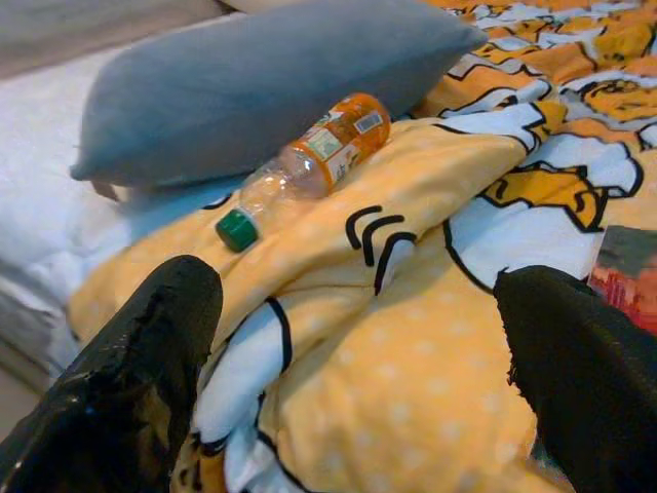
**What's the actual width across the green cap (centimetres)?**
2.7cm

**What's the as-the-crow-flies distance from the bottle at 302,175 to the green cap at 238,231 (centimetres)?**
7.6cm

